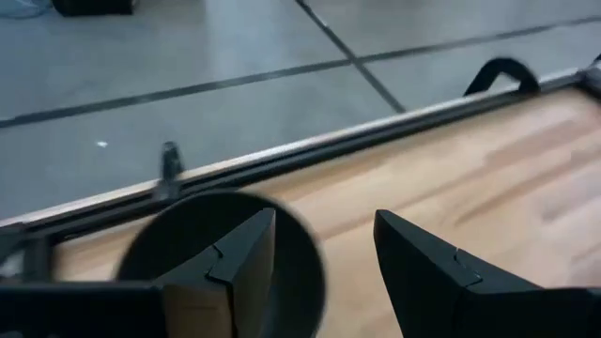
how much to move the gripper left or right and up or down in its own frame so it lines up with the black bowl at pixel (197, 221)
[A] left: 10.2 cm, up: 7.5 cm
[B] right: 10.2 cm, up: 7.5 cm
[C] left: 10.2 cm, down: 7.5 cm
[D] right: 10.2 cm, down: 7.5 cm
[C]
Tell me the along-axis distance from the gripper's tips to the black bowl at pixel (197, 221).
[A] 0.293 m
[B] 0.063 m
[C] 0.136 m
[C]
